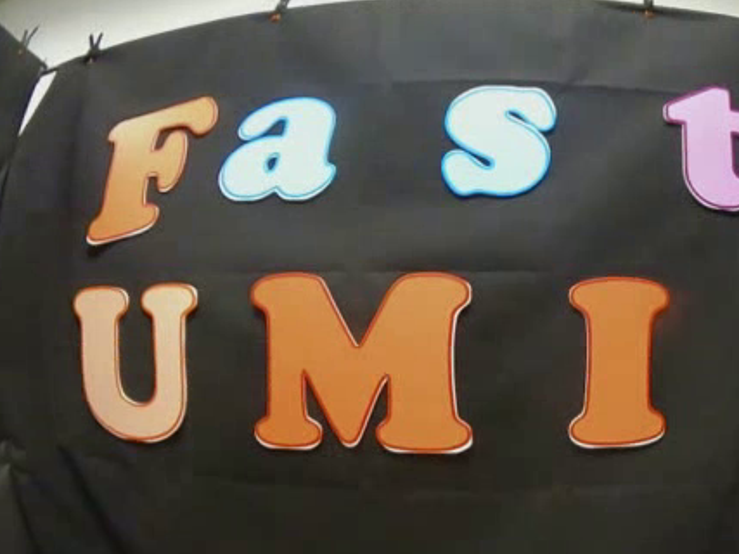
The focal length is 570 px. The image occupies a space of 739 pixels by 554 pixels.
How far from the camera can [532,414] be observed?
0.796 meters

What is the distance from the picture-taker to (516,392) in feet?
2.649

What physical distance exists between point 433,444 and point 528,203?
453 mm

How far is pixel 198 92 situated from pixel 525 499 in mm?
1059

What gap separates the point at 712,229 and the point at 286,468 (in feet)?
2.741

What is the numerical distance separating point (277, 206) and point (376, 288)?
0.247m

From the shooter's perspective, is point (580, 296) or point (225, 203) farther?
point (225, 203)

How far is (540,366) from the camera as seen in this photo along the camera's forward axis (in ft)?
2.649

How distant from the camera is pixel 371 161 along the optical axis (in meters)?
0.941

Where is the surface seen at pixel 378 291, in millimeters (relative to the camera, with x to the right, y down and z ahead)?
(14, 26, 883)

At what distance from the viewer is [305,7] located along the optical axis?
3.553 feet

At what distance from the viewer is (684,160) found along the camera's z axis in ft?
2.687

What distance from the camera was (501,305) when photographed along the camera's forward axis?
836 millimetres

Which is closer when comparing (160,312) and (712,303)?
(712,303)

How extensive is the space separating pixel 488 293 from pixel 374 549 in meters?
0.501

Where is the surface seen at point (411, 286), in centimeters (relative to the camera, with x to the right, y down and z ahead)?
(6.5, 1.7, 87.1)

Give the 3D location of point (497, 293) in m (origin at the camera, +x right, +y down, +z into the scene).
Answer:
(0.196, 0.029, 0.841)

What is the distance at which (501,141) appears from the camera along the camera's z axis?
893mm

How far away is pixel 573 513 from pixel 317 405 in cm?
44.9

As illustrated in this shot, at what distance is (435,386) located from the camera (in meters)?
0.832
